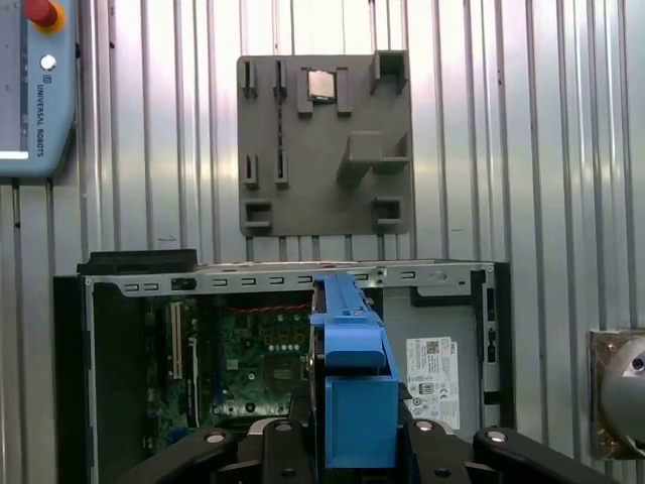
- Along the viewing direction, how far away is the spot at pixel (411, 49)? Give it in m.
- 0.495 m.
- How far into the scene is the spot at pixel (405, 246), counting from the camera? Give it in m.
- 0.492 m.
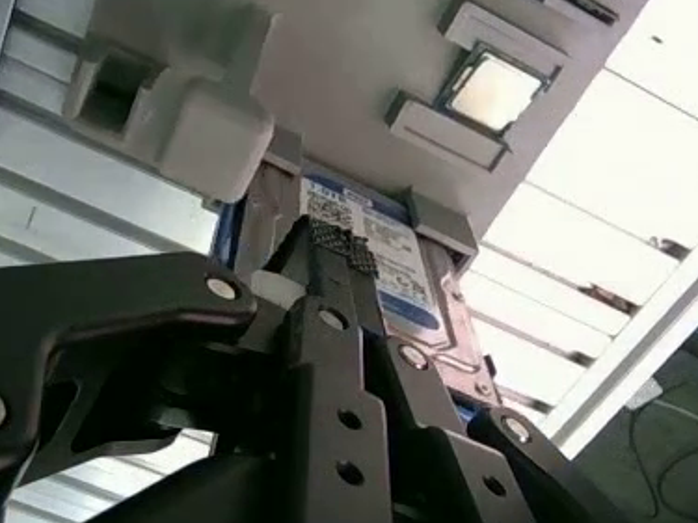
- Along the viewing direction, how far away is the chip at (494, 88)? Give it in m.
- 0.345 m.
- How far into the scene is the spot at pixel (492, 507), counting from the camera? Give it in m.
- 0.089 m.
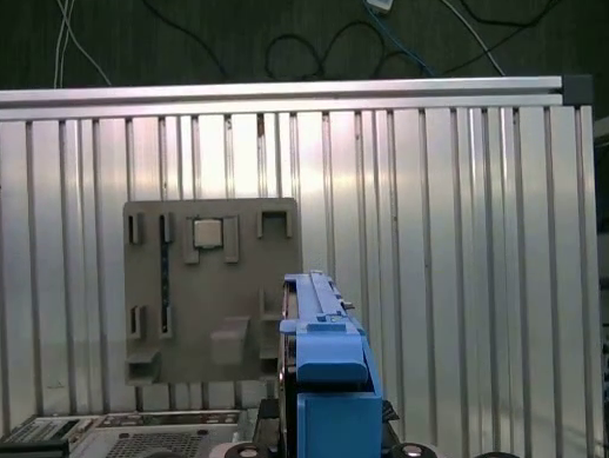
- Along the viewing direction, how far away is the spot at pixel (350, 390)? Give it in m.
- 0.116 m.
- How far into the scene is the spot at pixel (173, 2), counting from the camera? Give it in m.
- 1.405 m.
